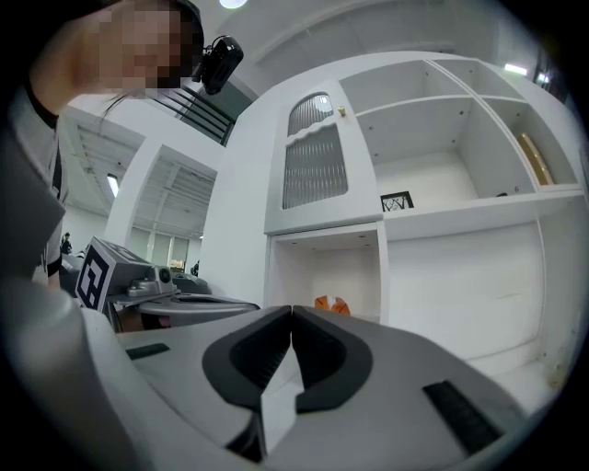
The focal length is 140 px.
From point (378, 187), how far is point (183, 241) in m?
7.082

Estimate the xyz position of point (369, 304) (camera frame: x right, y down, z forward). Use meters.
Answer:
(0.232, 0.221, 0.381)

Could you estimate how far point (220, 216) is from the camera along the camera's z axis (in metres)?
1.198

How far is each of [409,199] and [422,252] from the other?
0.180 metres

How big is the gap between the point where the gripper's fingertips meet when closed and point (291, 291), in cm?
31.2

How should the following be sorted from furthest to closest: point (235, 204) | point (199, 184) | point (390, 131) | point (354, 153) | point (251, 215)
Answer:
point (199, 184)
point (235, 204)
point (251, 215)
point (390, 131)
point (354, 153)

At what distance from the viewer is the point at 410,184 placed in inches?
15.39

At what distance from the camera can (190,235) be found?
454.8 cm

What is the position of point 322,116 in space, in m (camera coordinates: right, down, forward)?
(0.086, -0.378, 0.362)

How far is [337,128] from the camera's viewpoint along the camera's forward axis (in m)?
0.318

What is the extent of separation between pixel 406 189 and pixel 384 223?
31.6cm

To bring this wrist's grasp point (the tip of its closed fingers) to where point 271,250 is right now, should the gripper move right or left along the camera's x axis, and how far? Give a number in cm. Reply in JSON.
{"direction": "left", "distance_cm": 6.0}

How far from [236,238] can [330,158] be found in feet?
2.748

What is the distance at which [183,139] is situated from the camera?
47.43 inches

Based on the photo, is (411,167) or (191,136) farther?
(191,136)

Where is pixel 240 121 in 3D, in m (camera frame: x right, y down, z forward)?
(-0.900, -1.832, 1.808)

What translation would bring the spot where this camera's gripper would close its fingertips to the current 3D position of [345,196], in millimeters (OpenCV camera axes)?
(107, -129, 158)

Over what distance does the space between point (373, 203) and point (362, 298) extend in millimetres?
322

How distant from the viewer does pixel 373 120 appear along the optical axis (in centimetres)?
30.4

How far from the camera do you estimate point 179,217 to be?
124.69 inches

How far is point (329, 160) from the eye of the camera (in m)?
0.312

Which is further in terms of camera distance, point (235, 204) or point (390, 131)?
point (235, 204)

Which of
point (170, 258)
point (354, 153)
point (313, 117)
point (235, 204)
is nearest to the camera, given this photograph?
point (354, 153)

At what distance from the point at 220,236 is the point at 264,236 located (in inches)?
22.88

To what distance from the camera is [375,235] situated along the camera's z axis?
0.266 metres

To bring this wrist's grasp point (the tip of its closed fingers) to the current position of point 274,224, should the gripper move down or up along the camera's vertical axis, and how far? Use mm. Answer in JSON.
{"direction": "up", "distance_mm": 77}
